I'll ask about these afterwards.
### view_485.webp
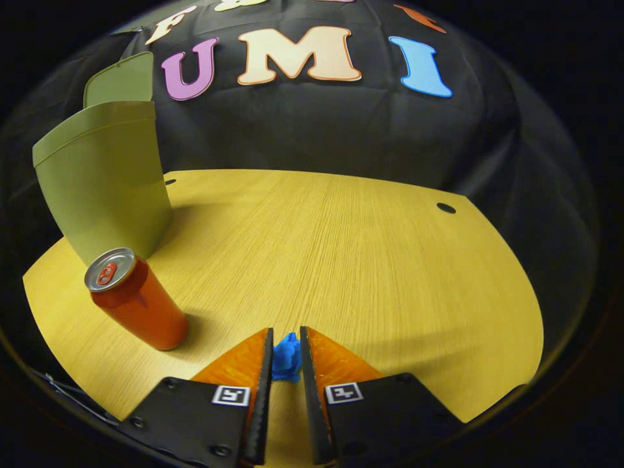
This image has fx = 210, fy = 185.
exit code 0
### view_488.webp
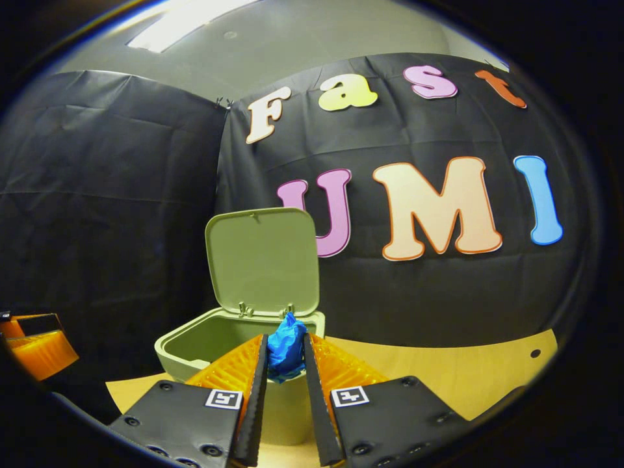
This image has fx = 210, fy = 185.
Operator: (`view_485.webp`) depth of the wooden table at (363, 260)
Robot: Around 30.5 centimeters
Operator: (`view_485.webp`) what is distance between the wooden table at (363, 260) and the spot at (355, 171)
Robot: Around 40.1 centimeters
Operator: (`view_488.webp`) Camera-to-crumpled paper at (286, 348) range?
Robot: Around 10.8 centimeters
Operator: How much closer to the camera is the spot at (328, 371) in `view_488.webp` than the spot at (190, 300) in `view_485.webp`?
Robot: 13.9 centimeters
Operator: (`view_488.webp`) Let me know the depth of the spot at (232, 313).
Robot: Around 32.9 centimeters
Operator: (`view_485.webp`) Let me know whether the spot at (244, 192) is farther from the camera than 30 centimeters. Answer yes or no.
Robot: Yes
